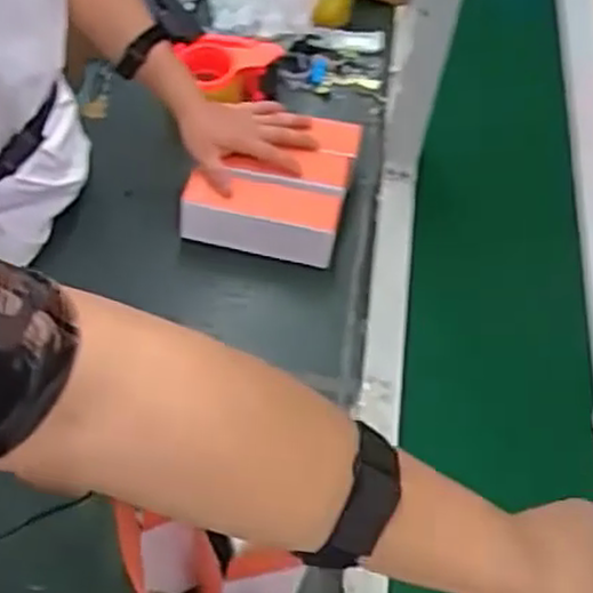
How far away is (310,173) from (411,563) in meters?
0.615

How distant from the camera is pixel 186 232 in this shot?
0.980m

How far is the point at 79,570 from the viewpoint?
73.0cm

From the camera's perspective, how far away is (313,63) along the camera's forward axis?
1187 mm

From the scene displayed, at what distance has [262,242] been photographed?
3.150ft

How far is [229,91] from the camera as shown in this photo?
1080mm

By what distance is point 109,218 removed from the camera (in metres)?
1.049

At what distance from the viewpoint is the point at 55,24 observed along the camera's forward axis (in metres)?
0.839

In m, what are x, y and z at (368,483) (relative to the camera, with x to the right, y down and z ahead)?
(0.034, 0.091, 0.406)

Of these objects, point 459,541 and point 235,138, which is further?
point 235,138

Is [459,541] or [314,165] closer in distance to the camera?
[459,541]

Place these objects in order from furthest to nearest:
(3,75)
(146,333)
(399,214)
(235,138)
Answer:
(399,214) > (235,138) > (3,75) > (146,333)

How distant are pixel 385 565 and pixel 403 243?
2.418ft

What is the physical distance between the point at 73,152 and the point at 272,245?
25.5 cm

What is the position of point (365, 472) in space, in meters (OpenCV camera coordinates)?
(0.033, 0.086, 0.410)

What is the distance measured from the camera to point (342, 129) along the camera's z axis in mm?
1014

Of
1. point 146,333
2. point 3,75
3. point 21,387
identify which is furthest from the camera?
point 3,75

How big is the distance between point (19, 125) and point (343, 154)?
1.249ft

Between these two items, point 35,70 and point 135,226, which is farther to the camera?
point 135,226

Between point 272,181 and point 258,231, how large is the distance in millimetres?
64

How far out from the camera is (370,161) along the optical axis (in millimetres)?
1043

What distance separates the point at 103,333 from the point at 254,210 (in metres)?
0.585

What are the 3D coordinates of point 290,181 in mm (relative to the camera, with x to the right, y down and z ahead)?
(-7, -135, 966)
